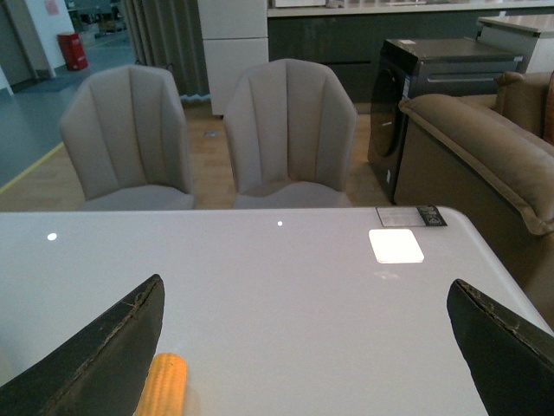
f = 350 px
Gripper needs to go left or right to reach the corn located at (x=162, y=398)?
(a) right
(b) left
(b) left
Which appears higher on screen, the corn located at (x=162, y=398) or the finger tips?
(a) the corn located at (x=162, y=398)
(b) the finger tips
(b) the finger tips
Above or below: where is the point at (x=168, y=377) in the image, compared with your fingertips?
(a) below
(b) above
(a) below
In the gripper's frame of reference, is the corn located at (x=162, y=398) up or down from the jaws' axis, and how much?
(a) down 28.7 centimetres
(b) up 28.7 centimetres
(a) down 28.7 centimetres
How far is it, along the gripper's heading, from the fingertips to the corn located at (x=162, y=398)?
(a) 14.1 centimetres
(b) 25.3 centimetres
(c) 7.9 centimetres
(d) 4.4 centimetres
(a) 14.1 centimetres
